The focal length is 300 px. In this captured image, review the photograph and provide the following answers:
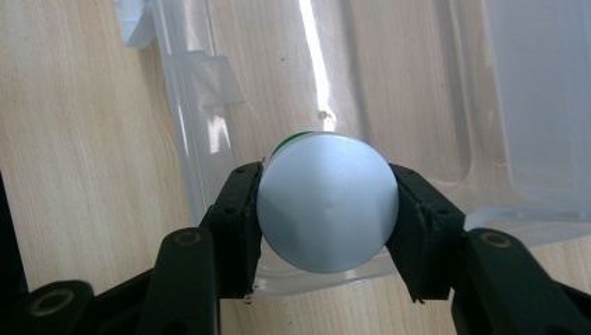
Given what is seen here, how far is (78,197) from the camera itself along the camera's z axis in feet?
0.695

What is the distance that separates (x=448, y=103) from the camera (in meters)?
0.226

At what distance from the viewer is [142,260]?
216mm

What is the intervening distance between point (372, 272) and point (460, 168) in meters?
0.103

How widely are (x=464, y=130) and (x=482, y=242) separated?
0.620ft

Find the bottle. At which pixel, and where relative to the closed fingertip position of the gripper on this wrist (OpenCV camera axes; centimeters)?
(328, 203), offset (0.0, 0.3, -2.9)

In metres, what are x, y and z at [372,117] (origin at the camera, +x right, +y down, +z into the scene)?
(0.057, -0.036, 0.223)

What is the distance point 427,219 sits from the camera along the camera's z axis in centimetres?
7.3

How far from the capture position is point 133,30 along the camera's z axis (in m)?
0.146

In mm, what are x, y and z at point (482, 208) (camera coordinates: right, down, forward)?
(144, 32, 231)

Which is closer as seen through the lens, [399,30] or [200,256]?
[200,256]

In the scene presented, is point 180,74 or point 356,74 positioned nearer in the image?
point 180,74

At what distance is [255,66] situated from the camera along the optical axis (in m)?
0.216

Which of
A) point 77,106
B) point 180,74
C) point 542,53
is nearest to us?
point 180,74

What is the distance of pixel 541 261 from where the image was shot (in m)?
0.235

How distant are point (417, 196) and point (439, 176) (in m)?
0.167

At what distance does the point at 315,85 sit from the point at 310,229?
15.5 centimetres

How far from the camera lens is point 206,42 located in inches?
8.39
